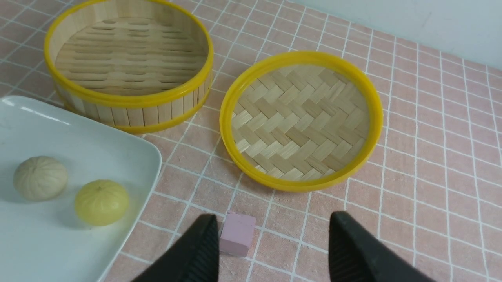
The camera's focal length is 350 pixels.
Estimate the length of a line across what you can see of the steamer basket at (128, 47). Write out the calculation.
Real size ~ 20.8 cm
Opposite edges: (48, 66), (211, 66)
Size in pixels = 211 - 48 = 163 px
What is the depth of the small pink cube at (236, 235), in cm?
40.1
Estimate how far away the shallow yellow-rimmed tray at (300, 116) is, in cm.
48.3
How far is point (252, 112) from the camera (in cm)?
53.2
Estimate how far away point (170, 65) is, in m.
0.54
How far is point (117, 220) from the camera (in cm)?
40.8
